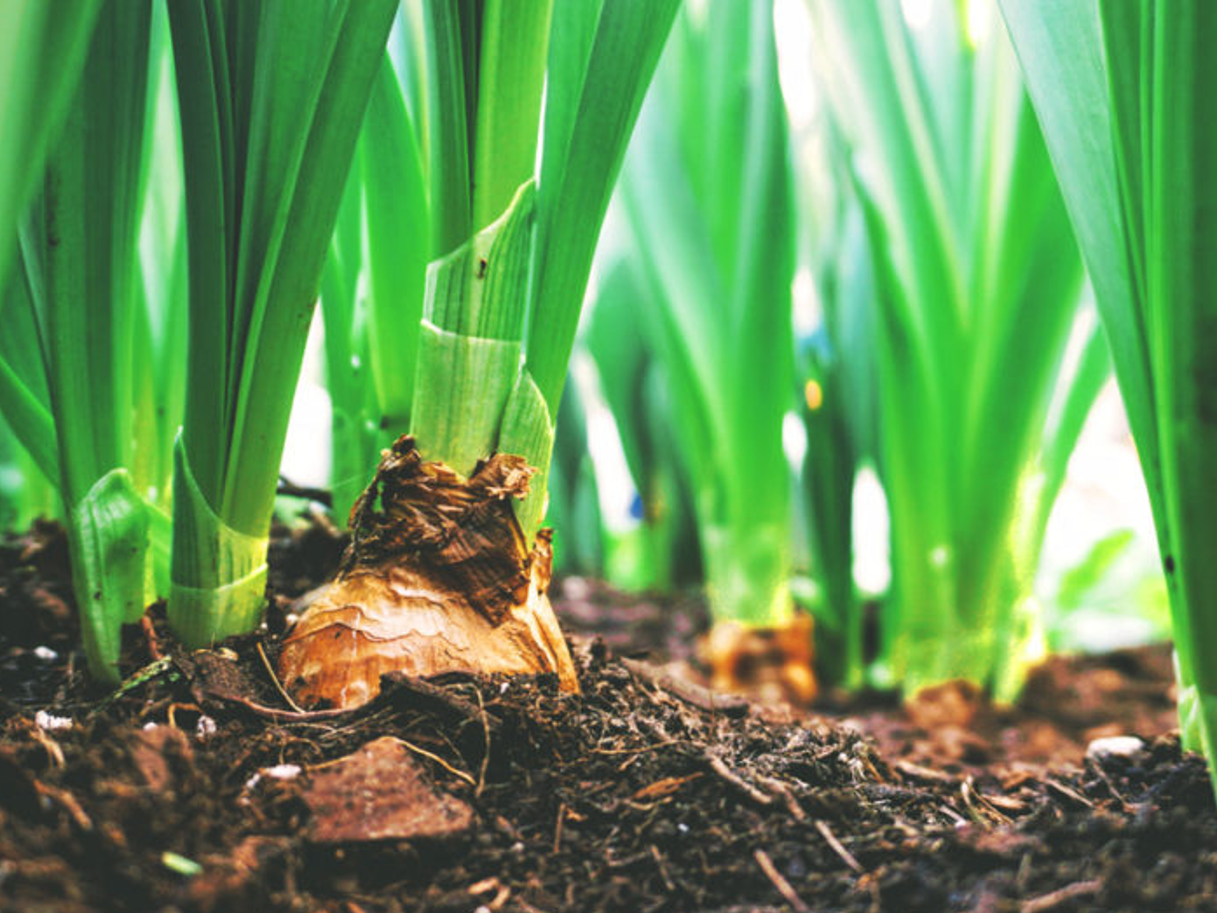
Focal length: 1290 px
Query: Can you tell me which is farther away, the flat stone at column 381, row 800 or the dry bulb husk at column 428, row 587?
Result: the dry bulb husk
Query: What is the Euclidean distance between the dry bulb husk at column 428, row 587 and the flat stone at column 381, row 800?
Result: 4.9 centimetres
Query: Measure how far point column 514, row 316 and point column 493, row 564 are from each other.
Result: 4.3 centimetres
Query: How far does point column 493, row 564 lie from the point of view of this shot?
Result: 22.2 centimetres
